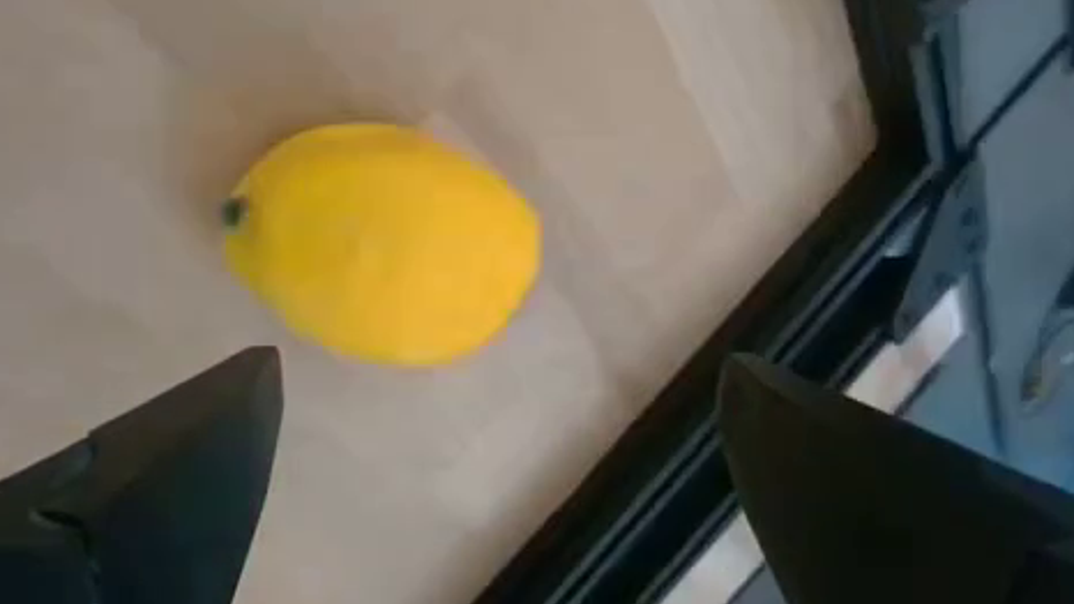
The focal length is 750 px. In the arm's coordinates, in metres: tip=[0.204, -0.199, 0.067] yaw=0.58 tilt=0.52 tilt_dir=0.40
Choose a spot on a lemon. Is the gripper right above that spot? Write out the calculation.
Lemon: pixel (383, 240)
Going straight down, the gripper lands at: (388, 263)
Gap right in the image ≈ 0.000 m
Gap up in the image ≈ 0.004 m
Image right, in the arm's axes = (cos(yaw), sin(yaw)) = (cos(0.58), sin(0.58)) = (0.836, 0.548)
Image up, in the arm's axes = (-sin(yaw), cos(yaw)) = (-0.548, 0.836)
Move = gap right × image right + gap up × image up = 0.000 × (0.836, 0.548) + 0.004 × (-0.548, 0.836) = (-0.002, 0.003) m
New position = tip + move = (0.204, -0.199) + (-0.002, 0.003) = (0.202, -0.196) m
Length of the move = √((-0.002)² + 0.003²) = 0.004 m
Lined up (within 0.02 m)? 0.004 < 0.02, so yes
